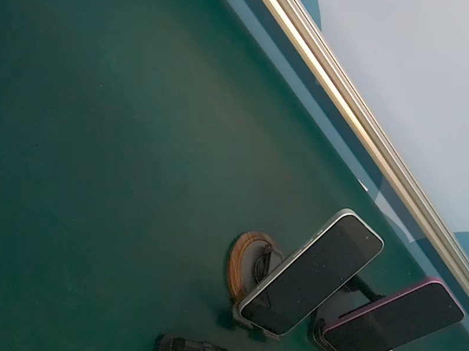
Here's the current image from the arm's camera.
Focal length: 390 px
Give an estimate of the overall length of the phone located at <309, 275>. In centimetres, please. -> 14.5 centimetres
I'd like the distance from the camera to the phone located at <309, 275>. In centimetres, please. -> 36.8 centimetres
